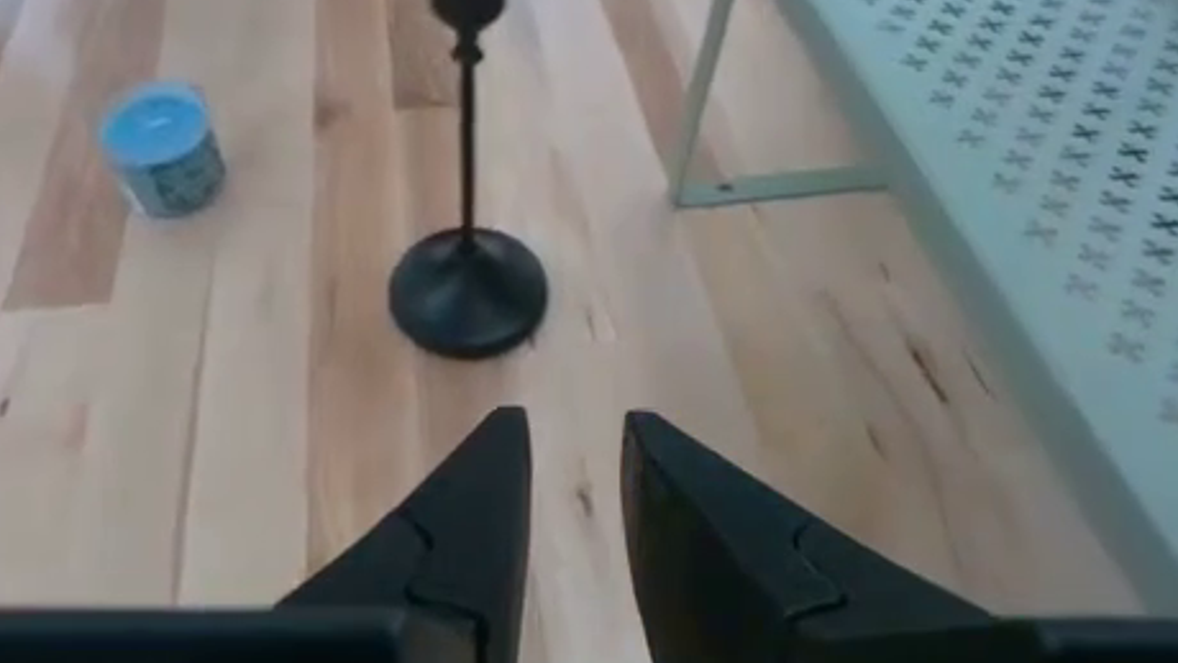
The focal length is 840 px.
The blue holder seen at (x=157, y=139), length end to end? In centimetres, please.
6.4 cm

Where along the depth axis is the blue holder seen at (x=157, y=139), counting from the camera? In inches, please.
14.7 in

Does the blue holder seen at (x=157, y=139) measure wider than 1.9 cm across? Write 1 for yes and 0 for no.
1

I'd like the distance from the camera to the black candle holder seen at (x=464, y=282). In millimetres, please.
350 mm

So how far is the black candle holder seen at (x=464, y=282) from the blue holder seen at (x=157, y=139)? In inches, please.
6.1 in

